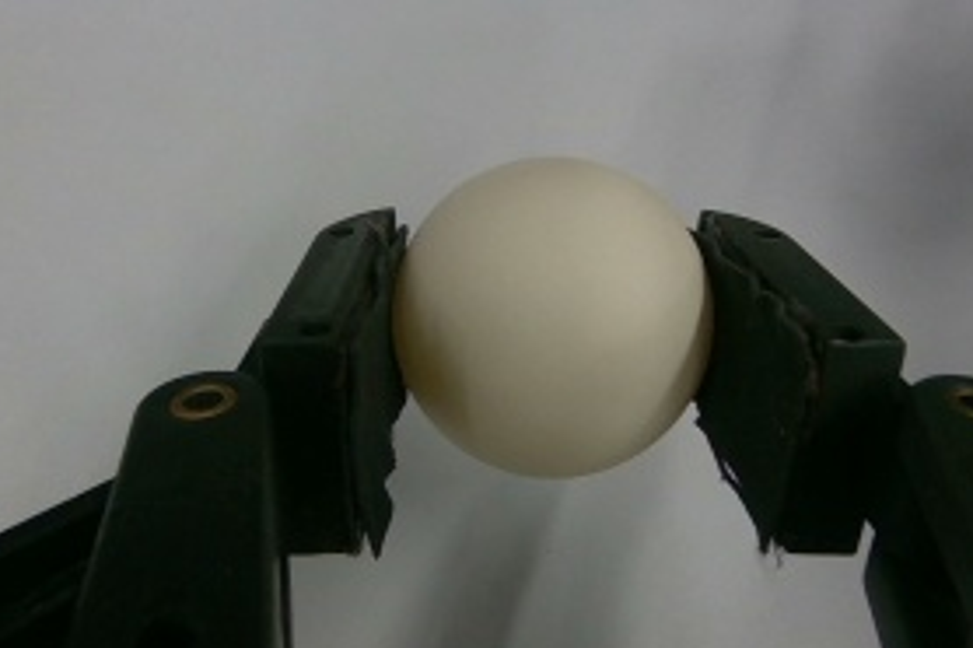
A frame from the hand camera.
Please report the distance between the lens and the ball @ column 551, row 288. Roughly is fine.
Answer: 7 centimetres
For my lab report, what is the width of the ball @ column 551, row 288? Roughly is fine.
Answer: 3 centimetres
